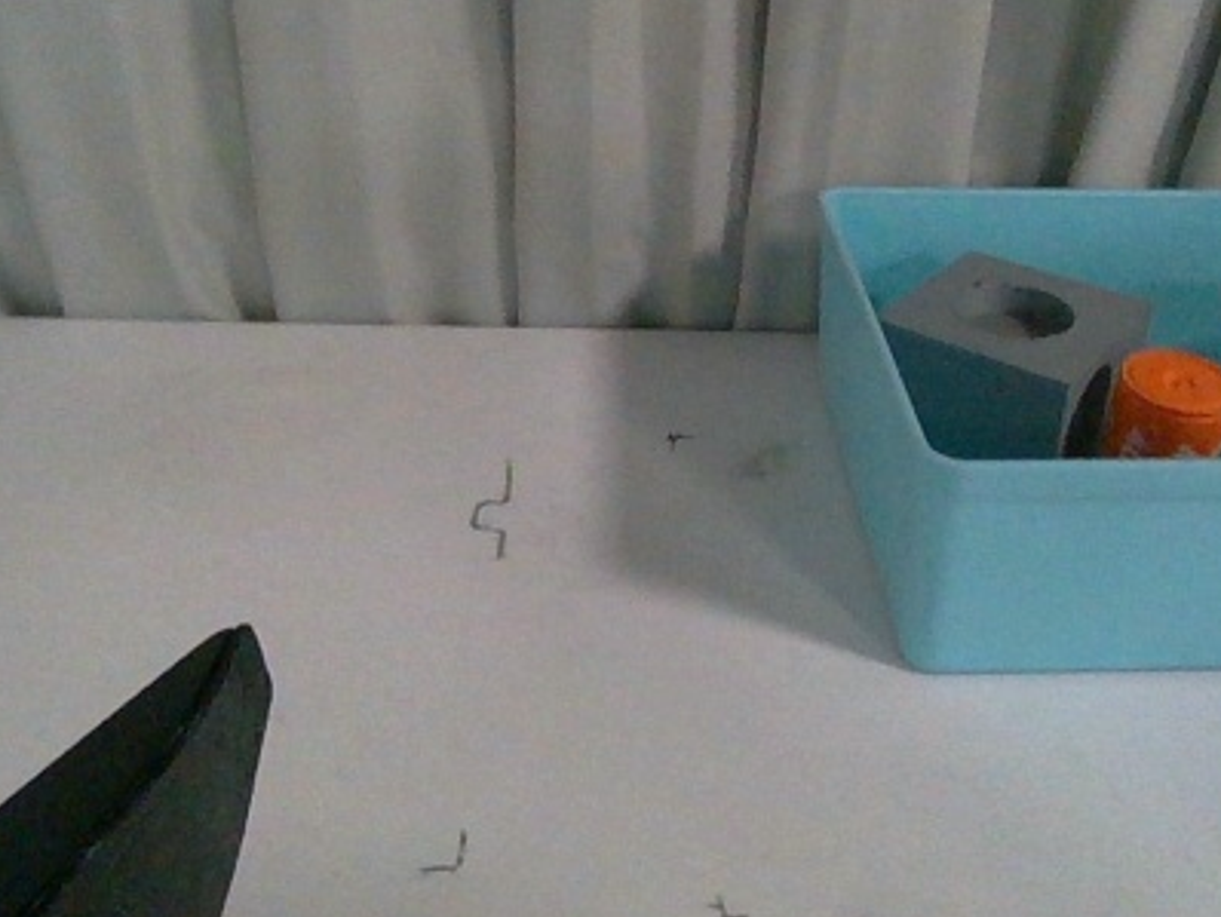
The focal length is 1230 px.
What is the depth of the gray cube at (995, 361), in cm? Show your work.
Actual size ≈ 9.2 cm
Edge pixels: (883, 330), (1105, 393)
Size in the image = sqrt((1105 - 883)^2 + (393 - 330)^2) = 231 px
Distance = focal length * actual size / size in the image = 1230 * 9.2 / 231 = 49.0 cm
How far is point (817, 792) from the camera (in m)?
0.42
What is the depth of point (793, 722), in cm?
44.5
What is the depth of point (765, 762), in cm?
42.9
